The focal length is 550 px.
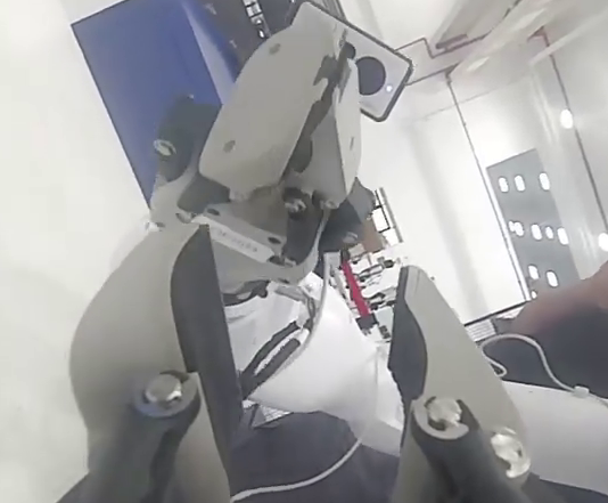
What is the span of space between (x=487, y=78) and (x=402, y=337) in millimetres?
8010

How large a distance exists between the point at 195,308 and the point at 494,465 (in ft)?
0.206

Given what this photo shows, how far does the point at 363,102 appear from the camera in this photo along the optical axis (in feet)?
0.915

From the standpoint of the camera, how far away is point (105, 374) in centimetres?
9.6

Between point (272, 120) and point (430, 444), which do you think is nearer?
point (430, 444)

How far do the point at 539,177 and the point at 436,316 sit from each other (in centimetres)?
785.4

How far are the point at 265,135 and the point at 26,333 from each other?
307mm

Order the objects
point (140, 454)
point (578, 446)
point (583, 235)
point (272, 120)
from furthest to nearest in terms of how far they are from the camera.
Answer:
1. point (583, 235)
2. point (578, 446)
3. point (272, 120)
4. point (140, 454)

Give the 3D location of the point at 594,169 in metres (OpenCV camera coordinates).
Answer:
(3.623, -1.024, 6.709)

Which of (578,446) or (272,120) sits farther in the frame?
(578,446)

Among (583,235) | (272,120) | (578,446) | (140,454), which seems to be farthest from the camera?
(583,235)

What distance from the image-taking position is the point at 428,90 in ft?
24.357

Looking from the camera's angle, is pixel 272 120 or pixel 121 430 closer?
pixel 121 430

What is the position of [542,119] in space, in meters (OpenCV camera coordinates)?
(3.174, -1.757, 7.242)

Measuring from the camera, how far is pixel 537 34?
7.144m

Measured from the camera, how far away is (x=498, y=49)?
7243mm

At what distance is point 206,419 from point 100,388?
0.020 meters

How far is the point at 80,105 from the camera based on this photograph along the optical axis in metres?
0.668

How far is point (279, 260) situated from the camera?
21.6 cm

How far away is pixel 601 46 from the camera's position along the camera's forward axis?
6.251 meters

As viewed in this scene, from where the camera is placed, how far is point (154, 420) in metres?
0.085

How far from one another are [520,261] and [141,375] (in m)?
7.662

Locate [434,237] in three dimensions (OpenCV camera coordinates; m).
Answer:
(1.753, -0.182, 7.321)
